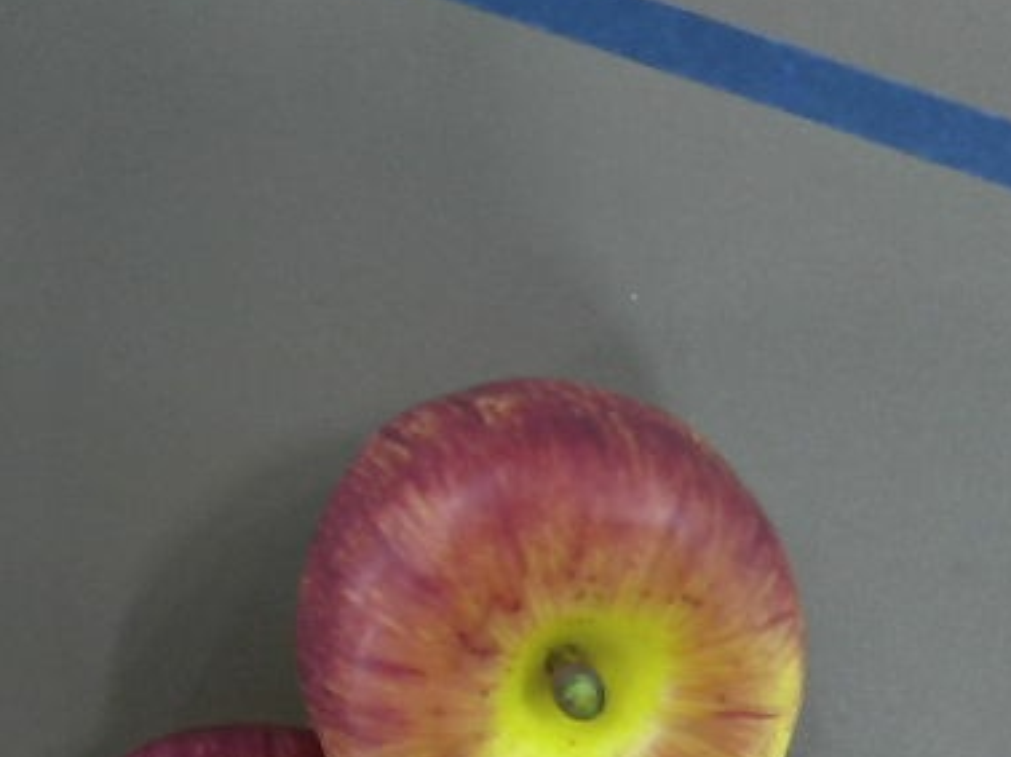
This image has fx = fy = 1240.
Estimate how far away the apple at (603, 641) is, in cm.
15.7
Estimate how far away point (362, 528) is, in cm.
15.5
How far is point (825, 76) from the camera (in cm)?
19.7
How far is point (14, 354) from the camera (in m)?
0.20
